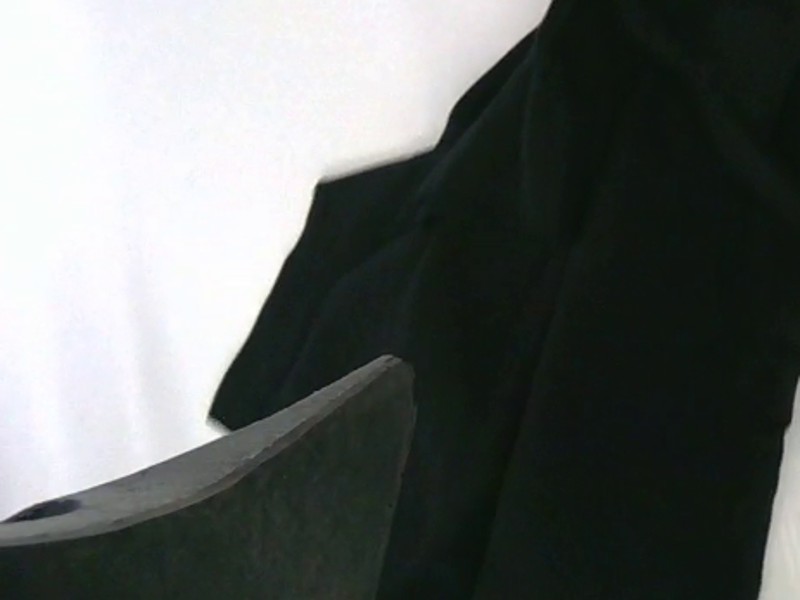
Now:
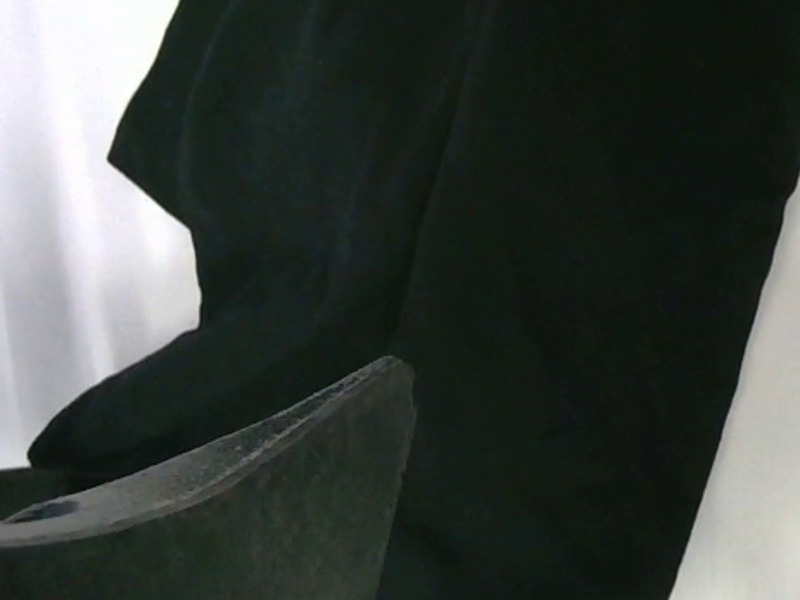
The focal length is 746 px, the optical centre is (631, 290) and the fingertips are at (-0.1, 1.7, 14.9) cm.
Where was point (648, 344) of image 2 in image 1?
[687, 560]
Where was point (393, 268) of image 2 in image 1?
[469, 521]
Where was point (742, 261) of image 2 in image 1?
[756, 480]
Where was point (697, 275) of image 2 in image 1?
[720, 499]
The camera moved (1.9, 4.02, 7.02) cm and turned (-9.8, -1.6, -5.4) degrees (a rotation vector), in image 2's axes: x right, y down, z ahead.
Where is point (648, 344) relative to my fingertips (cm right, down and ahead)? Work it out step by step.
In image 1: (687, 560)
Lens distortion: small
With the camera's turn undone = (687, 560) rotated by (9.8, 1.6, 5.4) degrees = (686, 428)
Parallax in y = 428 - 344 = 84 px
Pixels from centre = 428 - 290 = 138 px
Depth = (focal length * move down - pixels from centre * move ahead) / parallax = (746 * 4.02 - 138 * 7.02) / 84 = (2998.92 - 968.76) / 84 = 2030.16 / 84 = 24.2 cm
Right of the camera = (x - centre x) * depth / focal length = (648 - 631) * 24.2 / 746 = 0.6 cm
Down from the camera = (y - centre y) * depth / focal length = (344 - 290) * 24.2 / 746 = 1.8 cm
From the fingertips = (right, down, depth) - fingertips = (0.6, 1.8, 24.2) - (-0.1, 1.7, 14.9) = (0.7, 0.1, 9.3) cm
Is that point where the fingertips would close? no
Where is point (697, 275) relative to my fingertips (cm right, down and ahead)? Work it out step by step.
In image 1: (720, 499)
Lens distortion: small
With the camera's turn undone = (720, 499) rotated by (9.8, 1.6, 5.4) degrees = (724, 375)
Parallax in y = 375 - 275 = 100 px
Pixels from centre = 375 - 290 = 85 px
Depth = (focal length * move down - pixels from centre * move ahead) / parallax = (746 * 4.02 - 85 * 7.02) / 100 = (2998.92 - 596.7) / 100 = 2402.22 / 100 = 24.0 cm
Right of the camera = (x - centre x) * depth / focal length = (697 - 631) * 24.0 / 746 = 2.1 cm
Down from the camera = (y - centre y) * depth / focal length = (275 - 290) * 24.0 / 746 = -0.5 cm
From the fingertips = (right, down, depth) - fingertips = (2.1, -0.5, 24.0) - (-0.1, 1.7, 14.9) = (2.2, -2.2, 9.1) cm
Is that point where the fingertips would close? no
